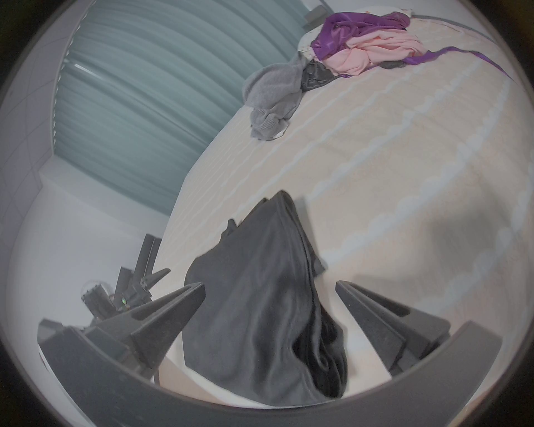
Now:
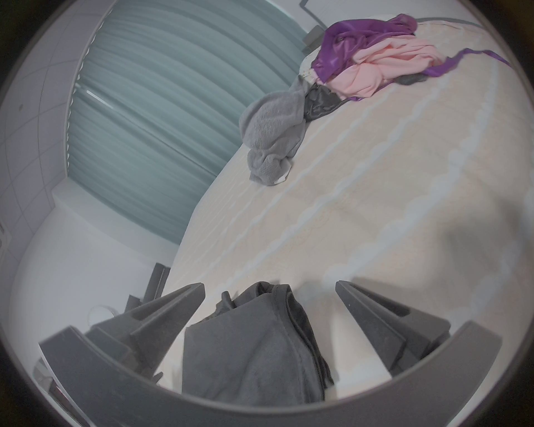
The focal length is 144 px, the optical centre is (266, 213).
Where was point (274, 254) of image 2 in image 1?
[274, 185]
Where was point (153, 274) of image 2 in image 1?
[143, 246]
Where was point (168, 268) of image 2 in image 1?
[158, 239]
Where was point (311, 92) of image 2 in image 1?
[309, 67]
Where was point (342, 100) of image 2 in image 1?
[334, 76]
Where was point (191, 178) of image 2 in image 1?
[183, 147]
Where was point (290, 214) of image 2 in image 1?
[287, 156]
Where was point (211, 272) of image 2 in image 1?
[213, 217]
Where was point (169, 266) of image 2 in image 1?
[159, 237]
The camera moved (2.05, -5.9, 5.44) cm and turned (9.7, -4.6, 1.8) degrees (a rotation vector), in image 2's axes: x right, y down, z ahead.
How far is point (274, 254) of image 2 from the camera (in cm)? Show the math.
Same point in image 1: (274, 185)
Lens distortion: small
With the camera's turn undone = (274, 185) rotated by (-9.7, 4.6, -1.8) degrees = (285, 209)
Disparity in y = 209 − 254 = -45 px
Pixels from centre = 209 − 213 = -4 px
Depth = (focal length × move down − pixels from centre × move ahead) / disparity = (144 × (-5.9) − (-4) × 5.44) / (-45) = (-849.6 − (-21.76)) / (-45) = -827.84 / (-45) = 18.4 cm
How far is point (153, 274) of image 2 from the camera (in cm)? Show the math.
Same point in image 1: (143, 246)
Lens distortion: too large to triangulate
Depth ≈ 177.8 cm
